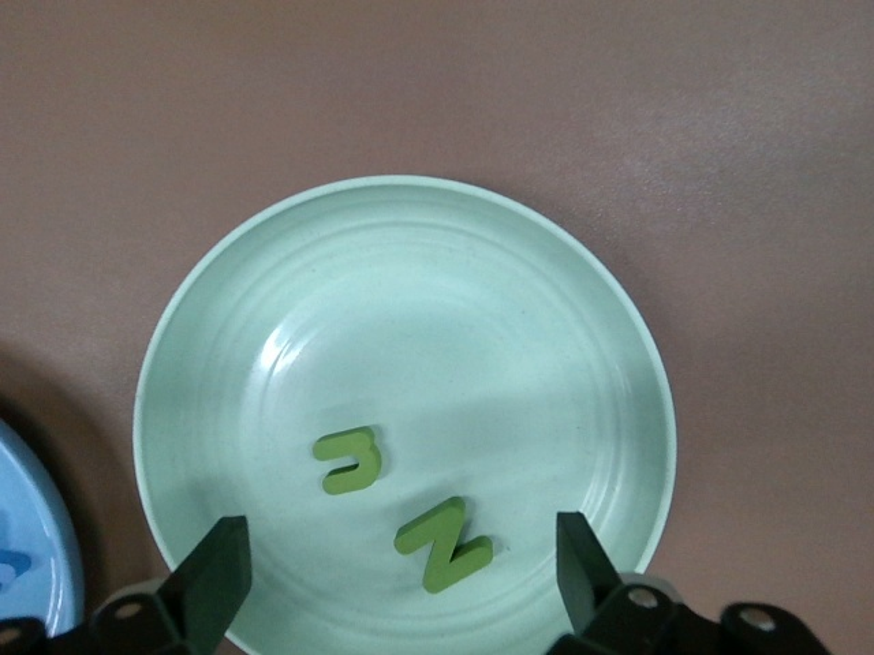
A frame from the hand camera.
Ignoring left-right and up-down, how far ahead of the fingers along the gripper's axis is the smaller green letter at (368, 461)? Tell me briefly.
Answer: Approx. 4.7 cm.
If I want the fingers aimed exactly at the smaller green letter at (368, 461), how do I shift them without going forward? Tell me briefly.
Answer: Move 1.7 cm to the left and 0.2 cm up.
